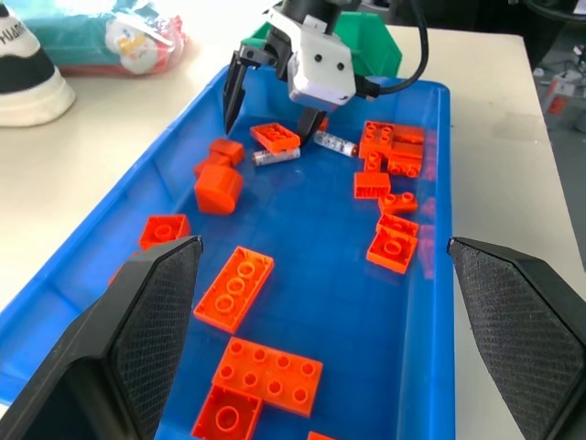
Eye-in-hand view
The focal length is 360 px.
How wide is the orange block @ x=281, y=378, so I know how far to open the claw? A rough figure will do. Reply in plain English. Looks like 3 centimeters.
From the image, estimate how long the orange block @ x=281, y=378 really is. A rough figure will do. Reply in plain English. Roughly 6 centimeters.
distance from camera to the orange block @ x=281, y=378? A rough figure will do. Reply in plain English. That's 20 centimeters.
